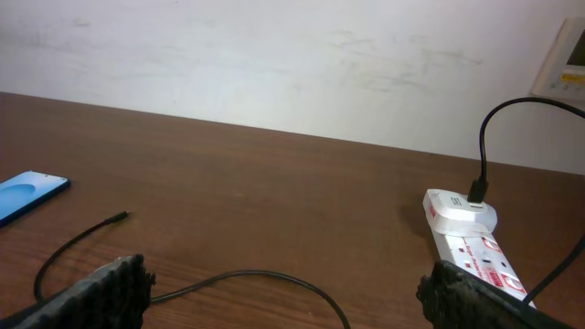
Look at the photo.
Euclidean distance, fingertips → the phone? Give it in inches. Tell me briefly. Distance from the fingertips to the phone: 17.7in.
